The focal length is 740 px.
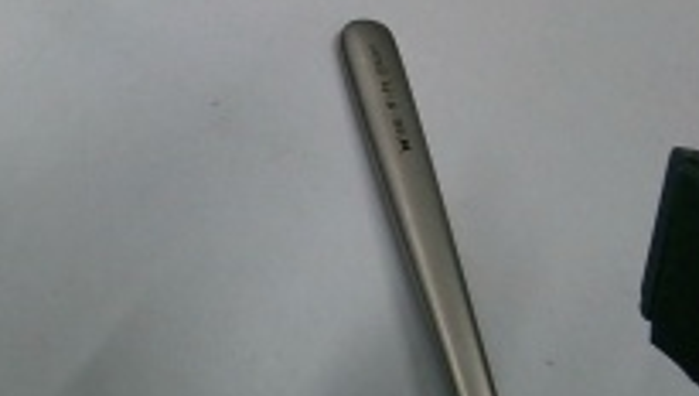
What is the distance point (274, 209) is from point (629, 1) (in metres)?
0.113

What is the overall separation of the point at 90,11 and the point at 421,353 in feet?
0.334

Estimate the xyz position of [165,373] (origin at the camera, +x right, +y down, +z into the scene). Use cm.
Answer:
(-3.1, 3.0, 12.5)

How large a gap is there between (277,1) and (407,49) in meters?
0.032

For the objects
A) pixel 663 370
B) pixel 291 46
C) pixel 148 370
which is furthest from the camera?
pixel 291 46

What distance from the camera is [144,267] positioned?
0.133 metres

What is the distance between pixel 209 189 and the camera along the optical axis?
0.474 ft

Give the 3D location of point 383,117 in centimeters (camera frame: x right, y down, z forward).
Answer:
(0.6, -1.7, 15.8)

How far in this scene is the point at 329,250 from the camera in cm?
14.4

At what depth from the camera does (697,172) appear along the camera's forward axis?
0.089 meters

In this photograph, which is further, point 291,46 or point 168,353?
point 291,46

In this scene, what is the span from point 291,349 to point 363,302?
16mm

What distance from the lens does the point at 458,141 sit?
164 mm

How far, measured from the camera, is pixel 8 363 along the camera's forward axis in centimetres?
11.9

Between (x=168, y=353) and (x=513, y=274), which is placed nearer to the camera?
(x=168, y=353)

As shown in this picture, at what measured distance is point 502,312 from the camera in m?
0.146

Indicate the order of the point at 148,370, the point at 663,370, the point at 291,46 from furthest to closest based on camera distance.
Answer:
the point at 291,46
the point at 663,370
the point at 148,370

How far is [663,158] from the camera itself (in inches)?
6.83

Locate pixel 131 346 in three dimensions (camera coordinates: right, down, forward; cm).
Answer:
(-3.8, 2.6, 12.6)

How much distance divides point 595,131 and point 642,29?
3.9 centimetres

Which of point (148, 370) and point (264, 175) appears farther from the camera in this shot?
point (264, 175)

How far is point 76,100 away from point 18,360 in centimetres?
5.5

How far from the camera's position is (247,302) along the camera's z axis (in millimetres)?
135
